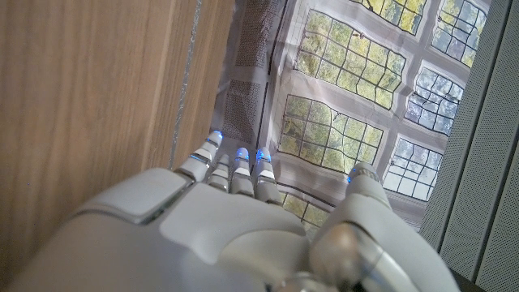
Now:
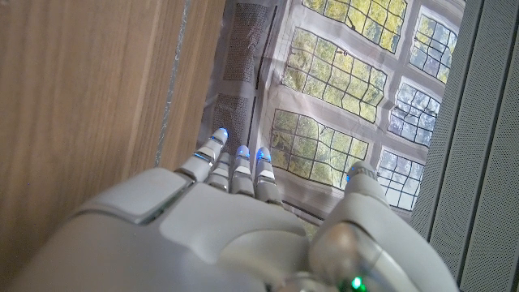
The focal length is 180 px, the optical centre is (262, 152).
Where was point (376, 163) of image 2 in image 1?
[391, 151]
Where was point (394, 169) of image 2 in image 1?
[410, 157]
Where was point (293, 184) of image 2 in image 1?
[304, 170]
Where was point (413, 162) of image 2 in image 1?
[430, 151]
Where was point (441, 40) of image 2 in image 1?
[468, 20]
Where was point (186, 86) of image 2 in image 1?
[201, 70]
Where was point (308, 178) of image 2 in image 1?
[320, 164]
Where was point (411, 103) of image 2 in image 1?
[431, 89]
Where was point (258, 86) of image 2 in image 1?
[270, 71]
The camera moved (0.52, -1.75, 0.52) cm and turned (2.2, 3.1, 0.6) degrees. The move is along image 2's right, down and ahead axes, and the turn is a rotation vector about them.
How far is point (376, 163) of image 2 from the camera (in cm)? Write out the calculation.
Match in image 1: (391, 151)
Lens distortion: small
Without the rotation = (391, 151) rotated by (-2.2, -3.1, -0.6) degrees = (377, 157)
Parallax in y = 157 − 163 = -6 px, too small to triangulate
Depth ≈ 61.1 cm
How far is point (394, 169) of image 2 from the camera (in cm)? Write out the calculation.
Match in image 1: (410, 157)
Lens distortion: small
Without the rotation = (410, 157) rotated by (-2.2, -3.1, -0.6) degrees = (395, 162)
Parallax in y = 162 − 169 = -7 px, too small to triangulate
Depth ≈ 63.0 cm
